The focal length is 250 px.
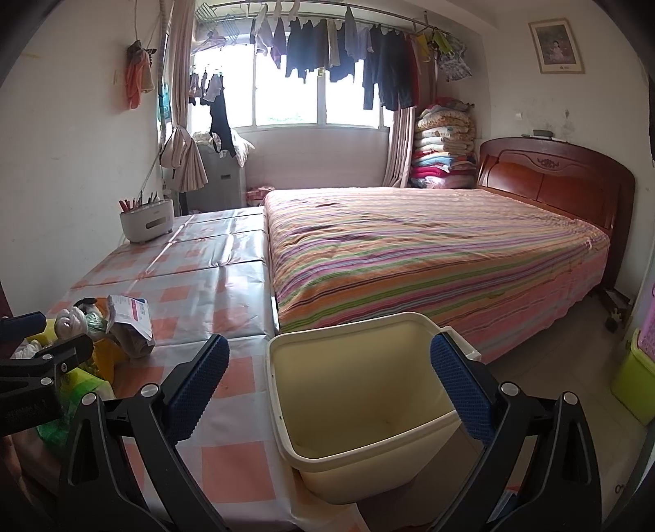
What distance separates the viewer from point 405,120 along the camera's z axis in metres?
2.51

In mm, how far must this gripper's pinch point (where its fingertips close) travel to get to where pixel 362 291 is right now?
307

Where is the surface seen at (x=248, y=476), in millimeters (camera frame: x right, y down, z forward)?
(-61, 159, 136)

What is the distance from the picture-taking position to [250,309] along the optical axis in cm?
35.6

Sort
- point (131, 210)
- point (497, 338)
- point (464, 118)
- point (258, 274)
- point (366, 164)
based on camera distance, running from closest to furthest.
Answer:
point (258, 274), point (497, 338), point (131, 210), point (464, 118), point (366, 164)

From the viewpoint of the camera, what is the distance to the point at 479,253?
54.5cm

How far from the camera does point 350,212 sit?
0.89 meters

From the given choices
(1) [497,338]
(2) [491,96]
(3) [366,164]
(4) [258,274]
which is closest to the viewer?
(4) [258,274]

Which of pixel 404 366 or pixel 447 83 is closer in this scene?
pixel 404 366

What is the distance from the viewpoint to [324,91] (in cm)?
240.7

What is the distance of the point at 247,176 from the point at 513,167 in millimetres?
2729

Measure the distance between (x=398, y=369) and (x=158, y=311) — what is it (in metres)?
0.39

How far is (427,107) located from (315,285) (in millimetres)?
3130

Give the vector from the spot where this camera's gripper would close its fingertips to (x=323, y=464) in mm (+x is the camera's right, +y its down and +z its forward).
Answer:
(-5, 108, 15)

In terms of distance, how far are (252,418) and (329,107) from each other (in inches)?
121.75

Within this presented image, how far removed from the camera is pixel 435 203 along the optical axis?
121.8 cm

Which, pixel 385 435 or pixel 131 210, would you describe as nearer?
pixel 385 435

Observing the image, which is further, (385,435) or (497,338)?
(497,338)

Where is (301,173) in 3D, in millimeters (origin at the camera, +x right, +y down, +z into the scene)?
(-316, -1079, 2725)

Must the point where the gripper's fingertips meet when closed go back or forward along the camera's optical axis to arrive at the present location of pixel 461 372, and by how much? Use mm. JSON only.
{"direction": "back", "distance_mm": 52}

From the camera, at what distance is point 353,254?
0.53 metres

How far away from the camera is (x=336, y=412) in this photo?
13.58 inches

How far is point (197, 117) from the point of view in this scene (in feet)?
5.48

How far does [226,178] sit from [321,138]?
48.52 inches

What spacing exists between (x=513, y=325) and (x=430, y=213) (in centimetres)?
55.1

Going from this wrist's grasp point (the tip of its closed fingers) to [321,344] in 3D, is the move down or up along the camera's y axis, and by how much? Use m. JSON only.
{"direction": "down", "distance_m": 0.057}

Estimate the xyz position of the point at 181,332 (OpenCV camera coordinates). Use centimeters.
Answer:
(-20.5, 8.9, 30.0)
